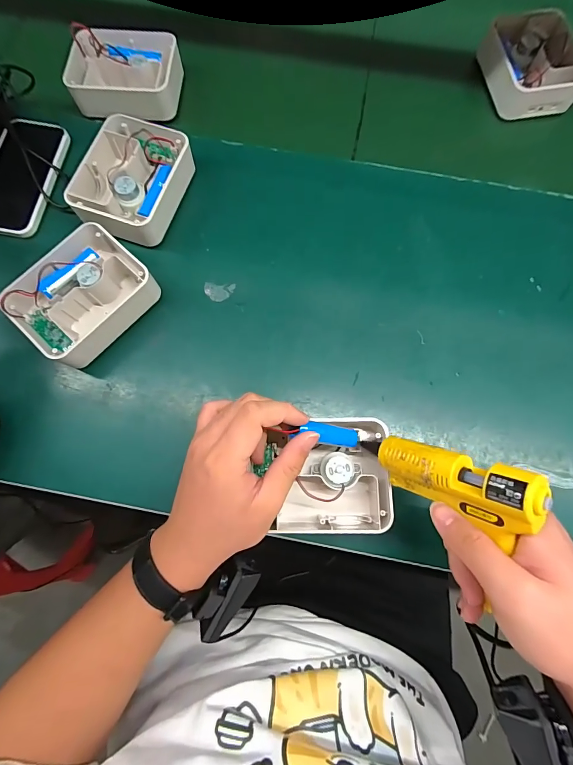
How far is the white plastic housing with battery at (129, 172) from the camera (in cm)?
40.2
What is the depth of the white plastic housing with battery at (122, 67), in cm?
44.4
